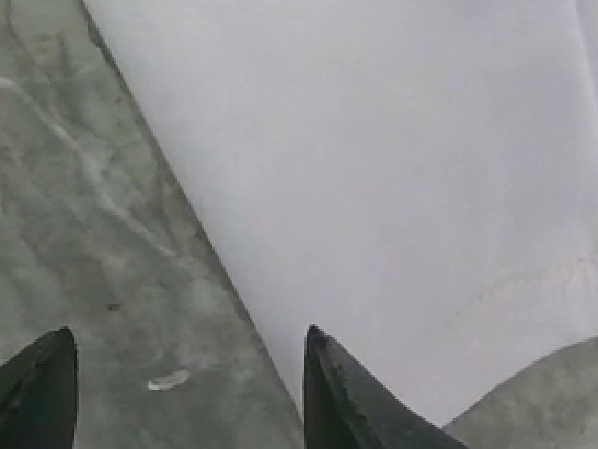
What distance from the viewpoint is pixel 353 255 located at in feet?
0.599

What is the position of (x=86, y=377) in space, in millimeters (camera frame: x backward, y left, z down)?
(-173, 44, 31)

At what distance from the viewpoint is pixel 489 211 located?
0.622 feet

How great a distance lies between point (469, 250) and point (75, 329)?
0.282 feet

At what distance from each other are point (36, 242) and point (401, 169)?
75 mm

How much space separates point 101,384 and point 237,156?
0.180 feet

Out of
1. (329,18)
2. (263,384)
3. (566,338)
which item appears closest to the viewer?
(329,18)

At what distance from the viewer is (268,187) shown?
6.75 inches

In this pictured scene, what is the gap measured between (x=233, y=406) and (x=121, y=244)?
4.6 cm

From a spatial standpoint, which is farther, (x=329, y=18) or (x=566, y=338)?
(x=566, y=338)

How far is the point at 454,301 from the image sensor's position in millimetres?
195

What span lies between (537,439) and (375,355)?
0.053 metres

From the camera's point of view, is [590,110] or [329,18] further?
[590,110]

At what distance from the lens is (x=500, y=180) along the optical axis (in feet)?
0.617

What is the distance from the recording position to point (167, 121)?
0.161m

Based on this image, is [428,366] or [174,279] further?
[428,366]

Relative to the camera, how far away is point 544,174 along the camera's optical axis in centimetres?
19.1

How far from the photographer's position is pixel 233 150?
0.546 ft

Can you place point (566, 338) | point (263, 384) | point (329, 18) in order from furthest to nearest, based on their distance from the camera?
point (566, 338), point (263, 384), point (329, 18)

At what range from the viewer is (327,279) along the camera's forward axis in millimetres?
183

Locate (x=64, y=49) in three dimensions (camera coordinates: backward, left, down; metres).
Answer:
(-0.152, 0.042, -0.031)

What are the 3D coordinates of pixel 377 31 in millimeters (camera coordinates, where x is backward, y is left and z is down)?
(-169, -15, -37)

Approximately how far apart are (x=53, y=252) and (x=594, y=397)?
13.6cm
